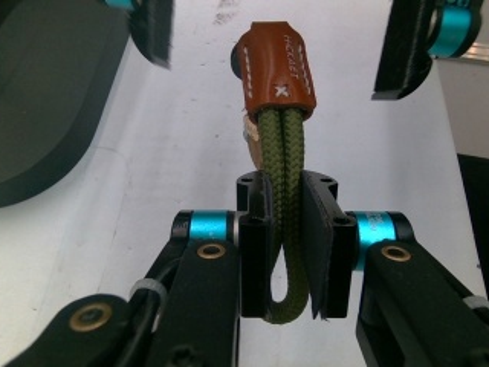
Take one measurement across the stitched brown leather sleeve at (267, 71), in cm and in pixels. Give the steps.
Actual size ≈ 1.9 cm
Opposite edges: (242, 76), (307, 65)
Size in the image = √((307 − 242)² + (76 − 65)²) = 66 px
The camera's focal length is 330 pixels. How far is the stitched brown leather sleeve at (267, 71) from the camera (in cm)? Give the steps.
Depth = focal length × actual size / size in the image = 330 × 1.9 / 66 = 9.5 cm
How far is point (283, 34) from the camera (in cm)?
9.9
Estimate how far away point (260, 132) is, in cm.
9.4
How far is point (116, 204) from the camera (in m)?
0.253
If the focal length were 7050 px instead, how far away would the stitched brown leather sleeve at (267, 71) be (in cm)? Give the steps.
Depth = focal length × actual size / size in the image = 7050 × 1.9 / 66 = 203.0 cm
